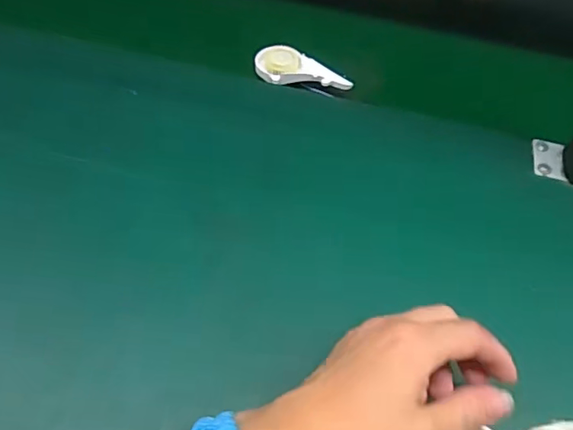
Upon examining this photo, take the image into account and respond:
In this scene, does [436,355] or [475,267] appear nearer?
[436,355]

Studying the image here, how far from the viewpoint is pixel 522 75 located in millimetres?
534

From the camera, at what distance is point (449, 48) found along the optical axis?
55.6 cm

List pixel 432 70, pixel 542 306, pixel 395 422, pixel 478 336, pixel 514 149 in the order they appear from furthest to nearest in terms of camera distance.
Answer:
pixel 432 70 > pixel 514 149 > pixel 542 306 > pixel 478 336 > pixel 395 422

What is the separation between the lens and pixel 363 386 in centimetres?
25.8

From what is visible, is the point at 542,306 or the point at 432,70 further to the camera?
the point at 432,70

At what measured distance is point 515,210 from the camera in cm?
43.7

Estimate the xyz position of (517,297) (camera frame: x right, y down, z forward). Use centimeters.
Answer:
(18.4, 6.6, 41.6)

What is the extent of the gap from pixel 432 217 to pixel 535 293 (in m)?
0.10

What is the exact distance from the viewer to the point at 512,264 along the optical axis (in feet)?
1.40

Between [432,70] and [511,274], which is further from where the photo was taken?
[432,70]

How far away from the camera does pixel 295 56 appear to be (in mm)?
489

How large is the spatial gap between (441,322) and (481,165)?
21.1cm

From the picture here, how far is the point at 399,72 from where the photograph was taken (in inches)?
20.60

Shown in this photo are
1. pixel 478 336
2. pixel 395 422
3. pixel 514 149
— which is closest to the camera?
pixel 395 422

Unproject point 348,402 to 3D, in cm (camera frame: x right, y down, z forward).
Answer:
(3.1, 9.3, 25.6)

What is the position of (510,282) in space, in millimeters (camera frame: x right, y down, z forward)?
(181, 54, 422)

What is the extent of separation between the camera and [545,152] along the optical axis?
45.8 cm

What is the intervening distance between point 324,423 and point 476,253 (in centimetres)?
23.8

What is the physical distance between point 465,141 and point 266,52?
7.83 inches

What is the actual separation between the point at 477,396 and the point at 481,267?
0.579 feet

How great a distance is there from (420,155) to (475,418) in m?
0.24

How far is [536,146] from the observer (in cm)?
46.2
